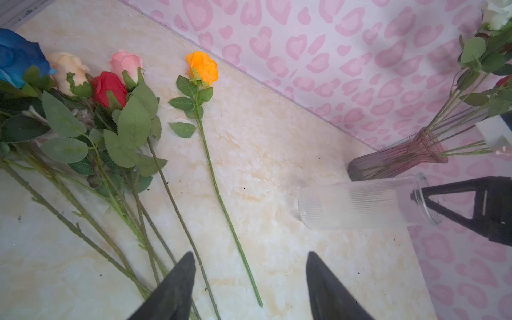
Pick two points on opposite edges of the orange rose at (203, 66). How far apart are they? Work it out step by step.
Actual span ~ 7.7 cm
Endpoints: (186, 58), (218, 74)
Apparent span = sqrt((218 - 186)**2 + (74 - 58)**2) = 36 px
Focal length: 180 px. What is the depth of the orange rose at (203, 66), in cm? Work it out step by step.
Distance from the camera = focal length * actual span / apparent span = 180 * 7.7 / 36 = 38.5 cm
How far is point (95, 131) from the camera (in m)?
0.243
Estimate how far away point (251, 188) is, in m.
0.386
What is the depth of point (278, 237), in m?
0.370
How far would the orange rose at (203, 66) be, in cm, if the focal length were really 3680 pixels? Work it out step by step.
Distance from the camera = focal length * actual span / apparent span = 3680 * 7.7 / 36 = 787.1 cm
